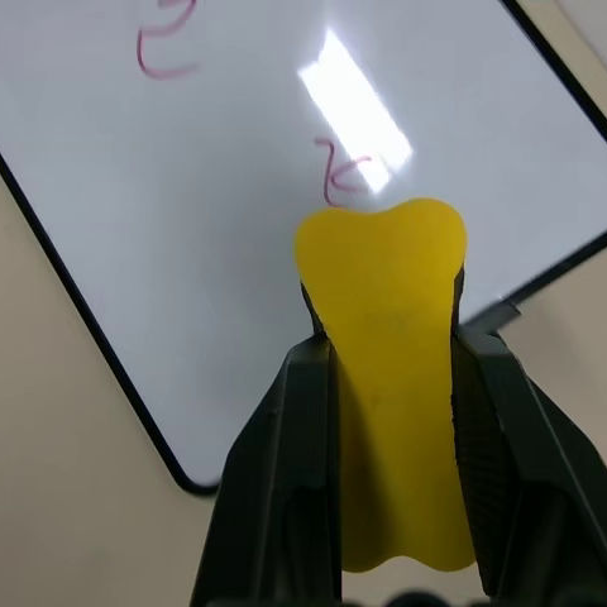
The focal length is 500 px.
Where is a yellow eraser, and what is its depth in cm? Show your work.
Pixel: (391, 380)
Edge pixels: (380, 211), (388, 559)
Span in pixels = sqrt((388 - 380)**2 + (559 - 211)**2) = 348 px
Physical span ~ 6.3 cm
Depth = focal length * physical span / span in pixels = 500 * 6.3 / 348 = 9.1 cm
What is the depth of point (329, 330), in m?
0.090
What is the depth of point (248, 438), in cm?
6.7
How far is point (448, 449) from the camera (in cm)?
8.5
